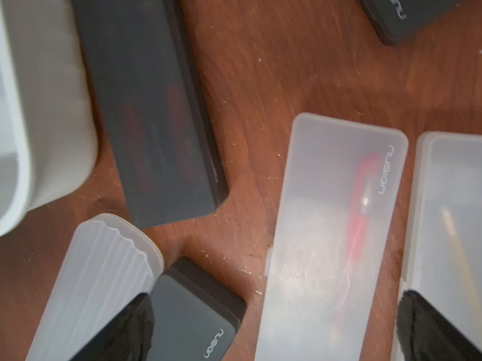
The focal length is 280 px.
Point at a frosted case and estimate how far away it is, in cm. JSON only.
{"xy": [344, 157], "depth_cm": 17.6}
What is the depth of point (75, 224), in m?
0.249
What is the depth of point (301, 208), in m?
0.187
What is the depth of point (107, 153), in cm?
23.1
